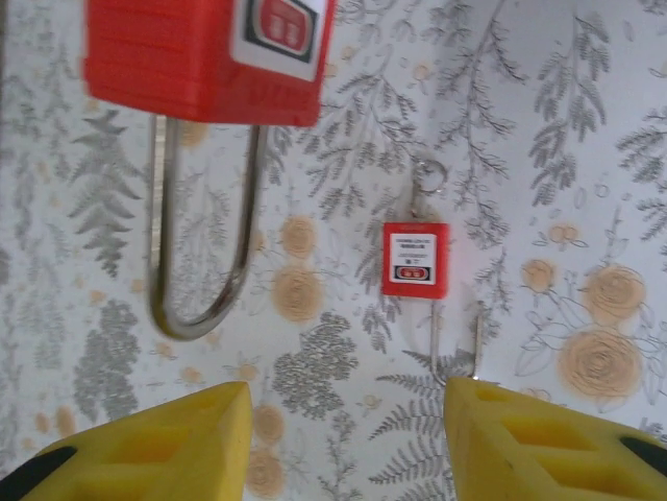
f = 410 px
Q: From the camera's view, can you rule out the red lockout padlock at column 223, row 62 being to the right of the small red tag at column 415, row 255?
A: Yes.
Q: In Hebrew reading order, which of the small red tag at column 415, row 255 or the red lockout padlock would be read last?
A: The red lockout padlock.
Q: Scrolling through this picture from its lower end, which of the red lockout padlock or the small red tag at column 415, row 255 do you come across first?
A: The small red tag.
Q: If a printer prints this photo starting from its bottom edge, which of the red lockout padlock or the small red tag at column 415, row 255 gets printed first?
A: The small red tag.
